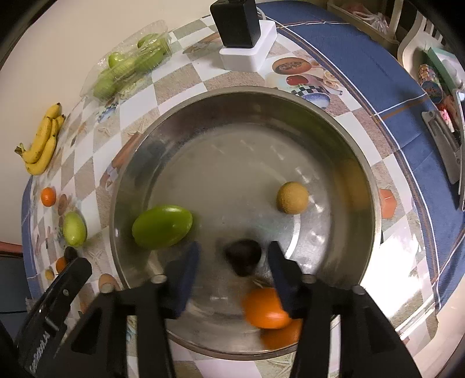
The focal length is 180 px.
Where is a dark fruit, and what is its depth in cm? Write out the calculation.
Position in the image: (244, 257)
Endpoints: (230, 266), (260, 244)
Size in pixels = sqrt((260 - 230)**2 + (266 - 244)**2) = 37 px
Actual size ~ 2.7 cm
Depth = focal length * actual size / size in pixels = 180 * 2.7 / 37 = 13.1 cm
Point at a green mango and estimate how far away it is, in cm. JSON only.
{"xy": [162, 226], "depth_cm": 13.6}
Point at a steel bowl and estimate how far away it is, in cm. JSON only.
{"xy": [369, 186], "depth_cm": 10.3}
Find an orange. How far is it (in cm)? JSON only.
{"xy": [266, 308], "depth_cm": 10.5}
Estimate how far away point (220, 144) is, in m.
0.166
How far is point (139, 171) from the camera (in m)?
0.162
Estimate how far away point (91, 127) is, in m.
0.233
